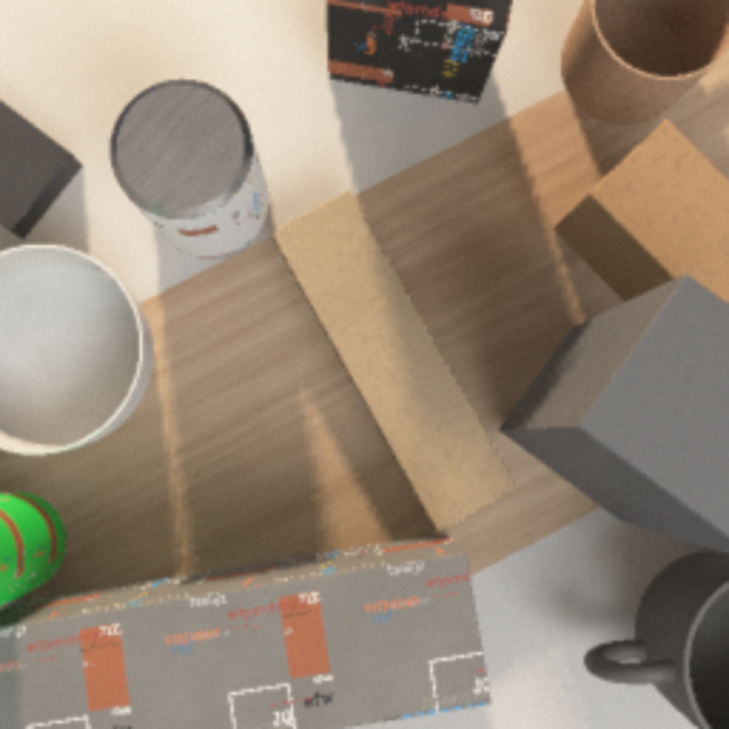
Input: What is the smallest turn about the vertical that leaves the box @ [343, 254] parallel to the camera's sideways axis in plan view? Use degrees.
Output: 61°.
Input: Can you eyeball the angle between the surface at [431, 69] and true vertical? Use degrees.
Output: 0°.
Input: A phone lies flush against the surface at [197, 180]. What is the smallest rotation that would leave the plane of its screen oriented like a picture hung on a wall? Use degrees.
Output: 90°.
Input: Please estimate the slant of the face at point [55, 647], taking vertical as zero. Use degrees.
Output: 90°.
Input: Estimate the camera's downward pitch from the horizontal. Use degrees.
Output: 86°.
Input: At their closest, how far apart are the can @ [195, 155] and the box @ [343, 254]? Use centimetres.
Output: 1.1cm.
